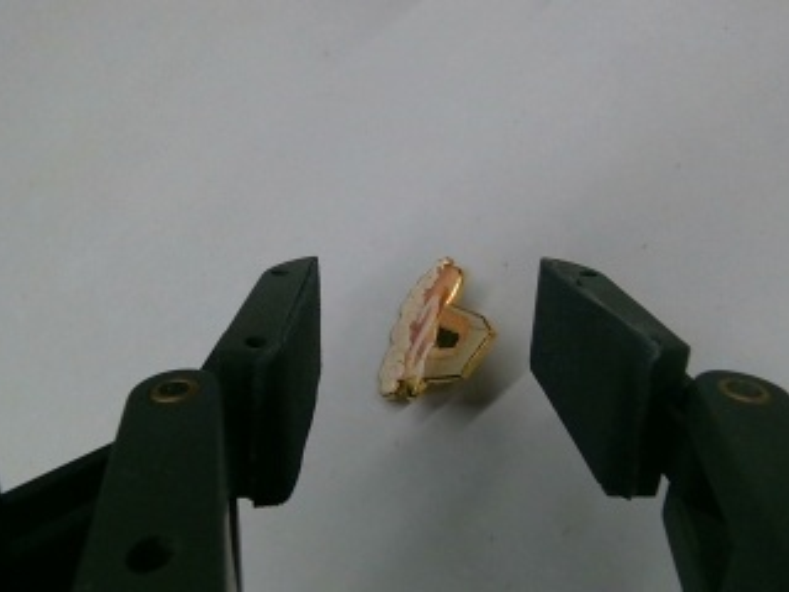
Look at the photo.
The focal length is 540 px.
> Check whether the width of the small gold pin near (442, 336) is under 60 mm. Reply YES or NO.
YES
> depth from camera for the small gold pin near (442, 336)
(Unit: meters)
Roughly 0.129 m.
